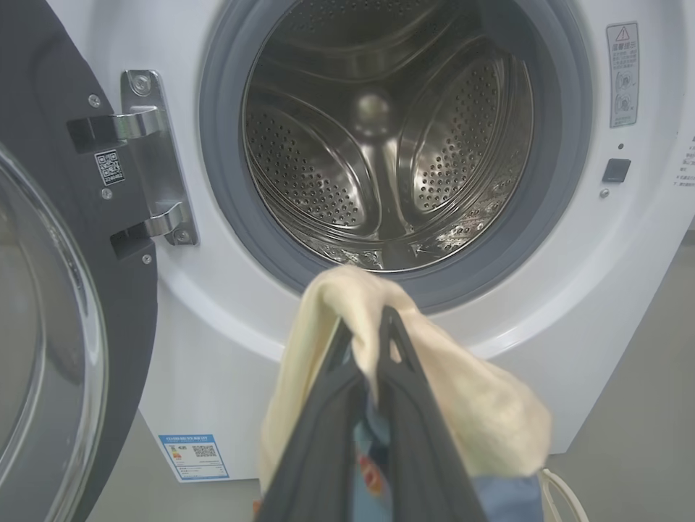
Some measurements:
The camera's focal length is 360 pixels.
I'd like to know how much farther the spot at pixel <220, 438> is than the spot at pixel <111, 68> from where the camera is. roughly 18.1 centimeters
Which one is deeper in the image, the spot at pixel <390, 121> or the spot at pixel <106, 85>? the spot at pixel <390, 121>
Give the 3D distance separating the spot at pixel <111, 68> and the spot at pixel <598, 315>. roughly 49.1 centimeters
what's the real distance the spot at pixel <220, 438> to the spot at pixel <136, 69> roughly 40.8 centimeters
